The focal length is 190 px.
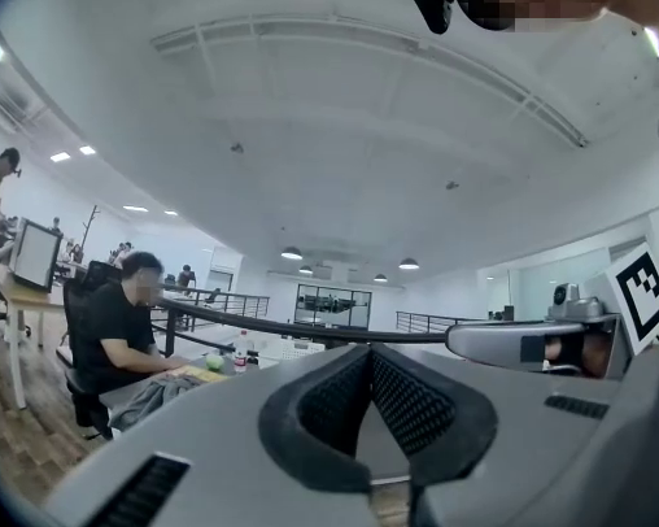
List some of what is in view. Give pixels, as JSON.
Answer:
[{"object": "garment", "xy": [156, 393]}]

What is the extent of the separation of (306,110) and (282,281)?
6153 mm

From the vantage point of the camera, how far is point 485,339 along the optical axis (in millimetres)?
115

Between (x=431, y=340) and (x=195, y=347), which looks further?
(x=195, y=347)

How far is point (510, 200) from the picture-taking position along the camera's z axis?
263.1cm

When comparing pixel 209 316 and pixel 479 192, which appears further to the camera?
pixel 479 192

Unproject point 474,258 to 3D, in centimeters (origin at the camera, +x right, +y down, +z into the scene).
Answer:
(328.9, -4.7, 374.7)

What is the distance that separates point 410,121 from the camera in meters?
2.04

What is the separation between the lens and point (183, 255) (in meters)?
5.36

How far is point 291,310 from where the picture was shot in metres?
7.35

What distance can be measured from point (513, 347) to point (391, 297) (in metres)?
7.32

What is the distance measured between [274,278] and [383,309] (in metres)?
4.26

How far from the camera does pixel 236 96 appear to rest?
6.790 feet

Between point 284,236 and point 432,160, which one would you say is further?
point 284,236

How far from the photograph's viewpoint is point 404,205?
394.7 centimetres

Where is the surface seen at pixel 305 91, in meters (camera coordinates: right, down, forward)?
(-0.383, -2.104, 1.933)

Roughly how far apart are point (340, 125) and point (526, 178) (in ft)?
10.96

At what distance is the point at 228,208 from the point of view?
3.94 m
